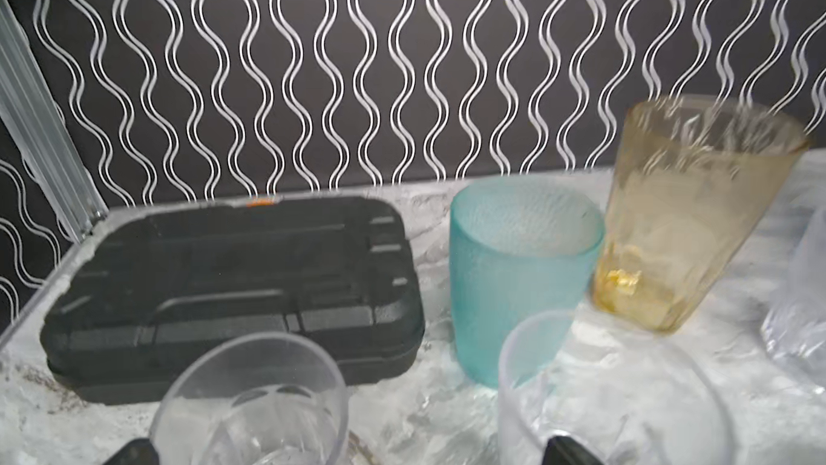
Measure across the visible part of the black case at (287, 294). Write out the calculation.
Physical span ≈ 23.7 cm
Opposite edges: (47, 315), (418, 283)
Span in pixels = √((418 - 47)² + (315 - 283)²) = 372 px
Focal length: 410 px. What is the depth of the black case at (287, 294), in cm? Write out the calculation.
Distance = focal length × physical span / span in pixels = 410 × 23.7 / 372 = 26.1 cm
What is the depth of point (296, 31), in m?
0.442
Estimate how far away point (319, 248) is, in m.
0.291
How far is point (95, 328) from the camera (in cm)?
24.8
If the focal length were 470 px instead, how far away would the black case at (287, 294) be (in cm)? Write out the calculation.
Distance = focal length × physical span / span in pixels = 470 × 23.7 / 372 = 29.9 cm
